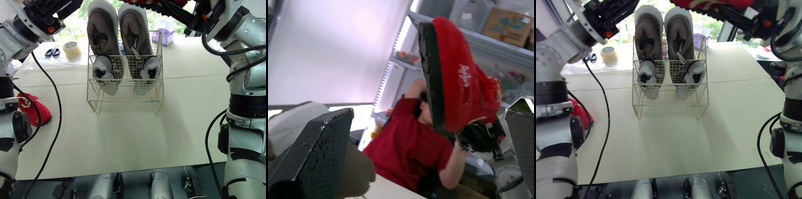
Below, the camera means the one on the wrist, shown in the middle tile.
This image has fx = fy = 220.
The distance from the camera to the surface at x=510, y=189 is 33.2 cm.
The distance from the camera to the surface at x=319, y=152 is 6.9 cm.
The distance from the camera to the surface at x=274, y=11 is 96.2 cm.
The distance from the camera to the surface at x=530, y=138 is 8.3 cm.
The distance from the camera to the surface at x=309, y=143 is 6.7 cm.
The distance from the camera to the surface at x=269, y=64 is 100.7 cm.
